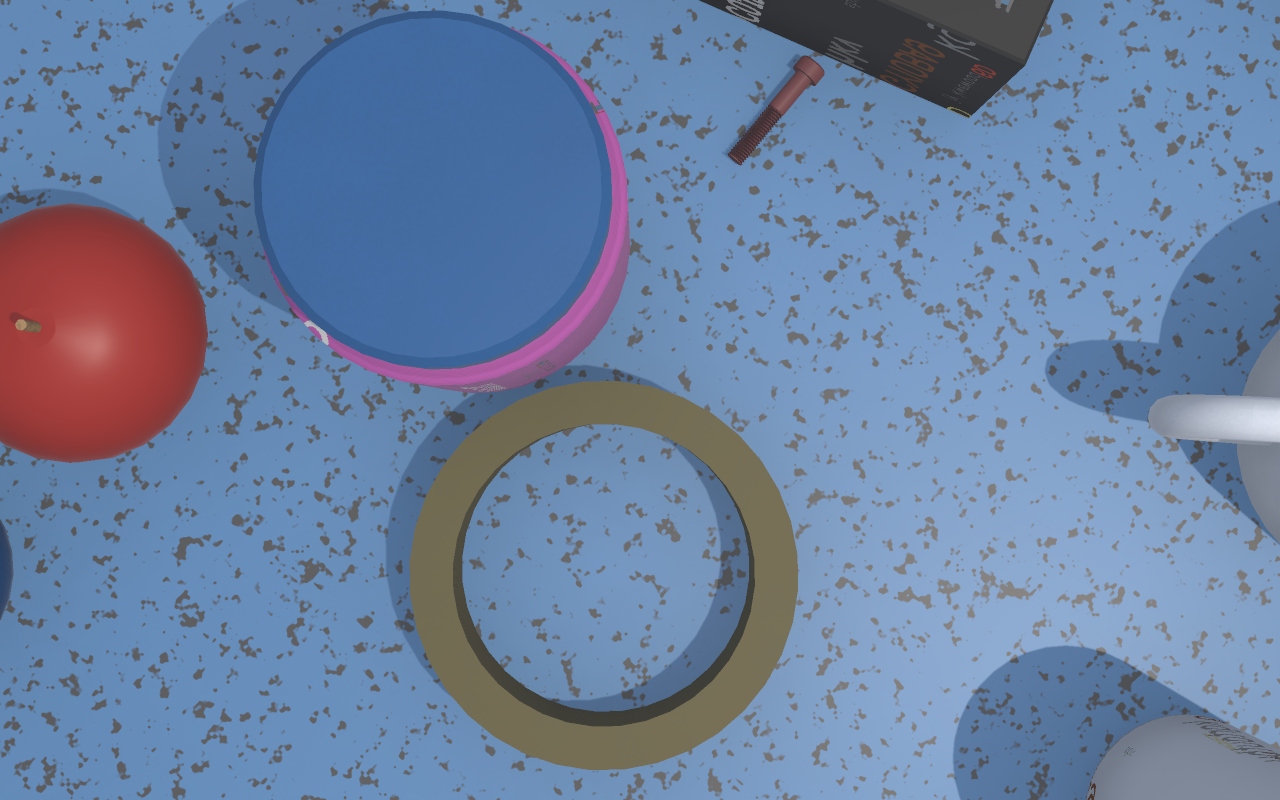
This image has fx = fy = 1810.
If I'm looking through this camera, how far away is the bolt @ x=778, y=107?
474 mm.

Given the surface at x=625, y=119 and the jar @ x=444, y=202, return the one closer to the camera.
The jar @ x=444, y=202.

In the actual world, the jar @ x=444, y=202 is how far from the bolt @ x=778, y=107?
136 mm.

Which has the larger distance to the camera, the surface at x=485, y=227 or the surface at x=849, y=10?
The surface at x=849, y=10.

which is deeper the surface at x=562, y=649 or the surface at x=406, y=269
The surface at x=562, y=649.

